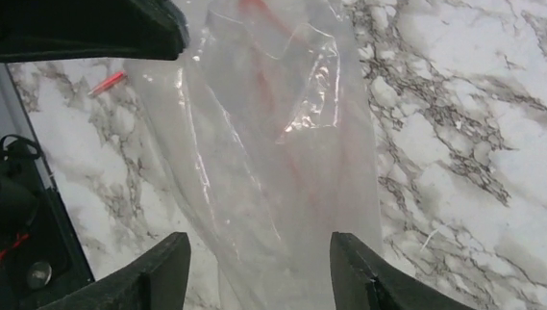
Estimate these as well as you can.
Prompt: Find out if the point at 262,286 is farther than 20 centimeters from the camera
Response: Yep.

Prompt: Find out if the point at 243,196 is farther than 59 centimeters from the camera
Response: Nope.

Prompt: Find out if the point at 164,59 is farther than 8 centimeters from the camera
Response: Yep.

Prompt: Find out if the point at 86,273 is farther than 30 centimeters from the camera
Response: Yep.

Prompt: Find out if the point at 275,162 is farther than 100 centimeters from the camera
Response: Nope.

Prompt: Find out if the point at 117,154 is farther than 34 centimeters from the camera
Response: Yep.

